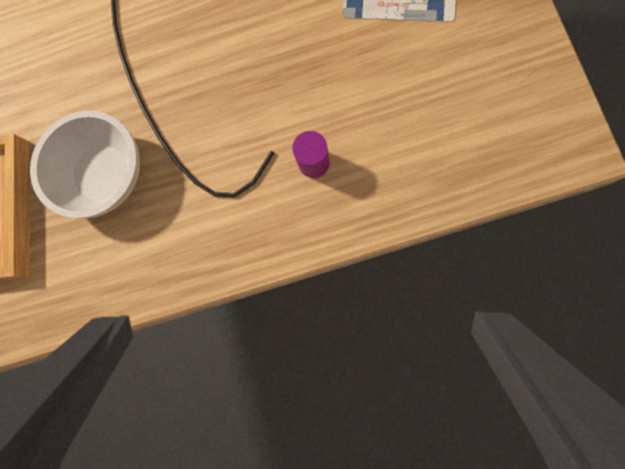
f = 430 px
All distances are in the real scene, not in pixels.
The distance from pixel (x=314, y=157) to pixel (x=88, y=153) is 18.3 centimeters.
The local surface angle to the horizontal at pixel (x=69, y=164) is 40 deg.
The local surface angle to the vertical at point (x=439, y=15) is 89 deg.
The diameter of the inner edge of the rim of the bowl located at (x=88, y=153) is 7.1 centimeters.
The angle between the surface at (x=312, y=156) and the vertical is 90 deg.
